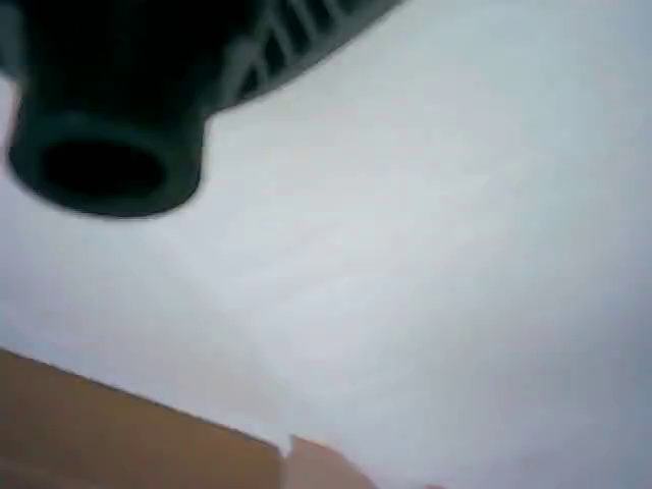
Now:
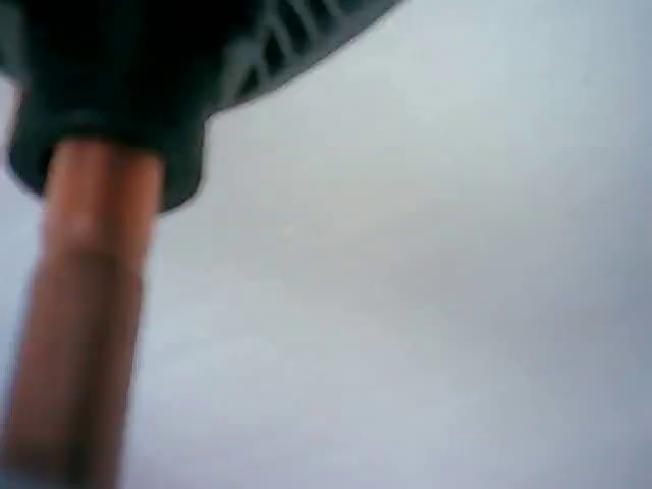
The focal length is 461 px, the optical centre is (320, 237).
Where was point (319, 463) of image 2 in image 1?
out of view
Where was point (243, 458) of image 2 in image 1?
out of view
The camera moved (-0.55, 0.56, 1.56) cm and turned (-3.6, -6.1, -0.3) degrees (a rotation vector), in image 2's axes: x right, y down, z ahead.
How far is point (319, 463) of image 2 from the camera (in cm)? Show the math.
Match in image 1: out of view, so can't triangulate
Estimated depth ≈ 20.8 cm
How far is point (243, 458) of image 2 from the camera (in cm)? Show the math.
Match in image 1: out of view, so can't triangulate
Estimated depth ≈ 21.4 cm
